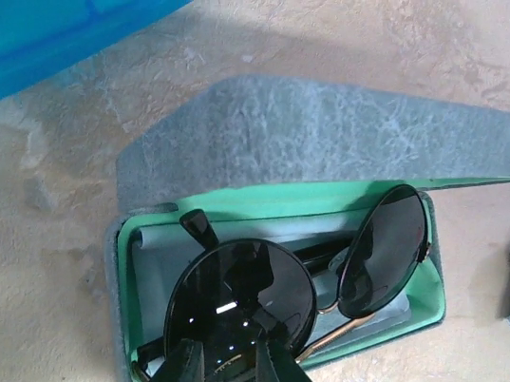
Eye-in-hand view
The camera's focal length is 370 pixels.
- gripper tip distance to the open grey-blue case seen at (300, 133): 6.4 centimetres.
